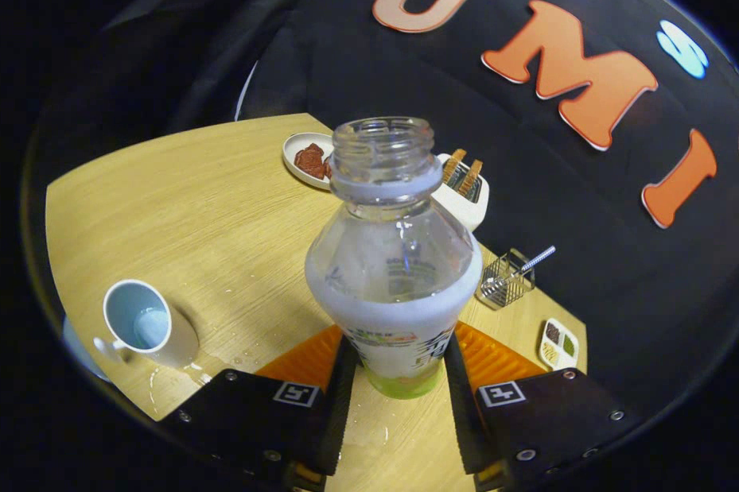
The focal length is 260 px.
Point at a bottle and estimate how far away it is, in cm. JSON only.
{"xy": [393, 255], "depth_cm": 7.7}
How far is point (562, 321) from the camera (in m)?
0.513
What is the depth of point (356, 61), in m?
0.629
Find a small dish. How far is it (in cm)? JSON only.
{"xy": [297, 141], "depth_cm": 58.3}
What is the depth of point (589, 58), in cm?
34.2
